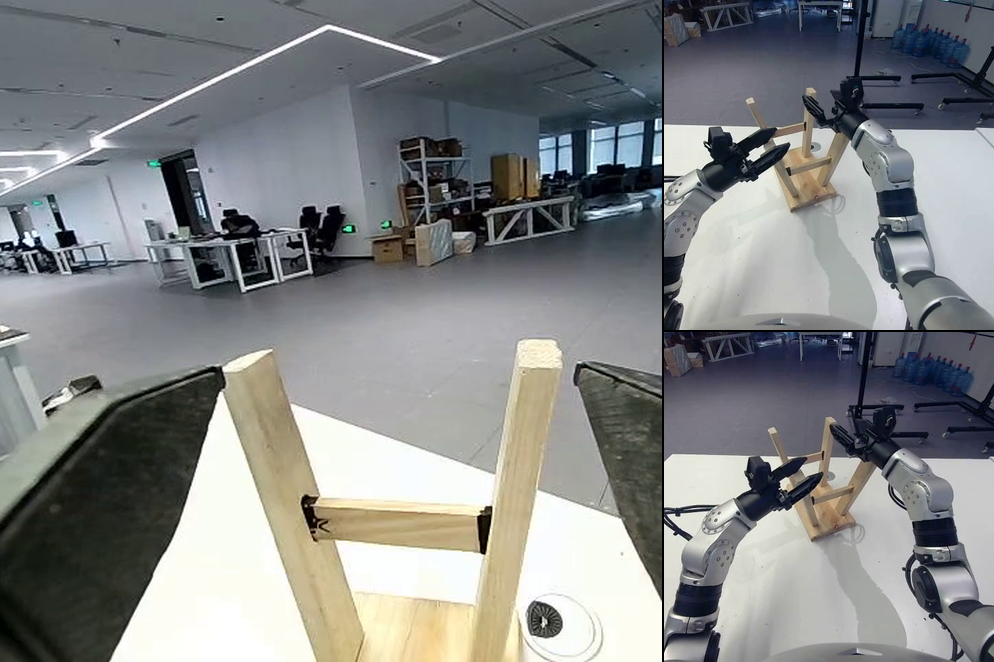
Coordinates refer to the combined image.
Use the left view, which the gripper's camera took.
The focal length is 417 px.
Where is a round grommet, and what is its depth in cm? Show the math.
Location: (546, 622)
Opposite edges: (523, 627), (602, 627)
Size in pixels = 602 - 523 = 79 px
Real size ≈ 5.0 cm
Depth = focal length * real size / size in pixels = 417 * 5.0 / 79 = 26.4 cm
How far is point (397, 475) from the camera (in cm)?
44.9
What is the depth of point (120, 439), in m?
0.064
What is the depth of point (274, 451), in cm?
17.8
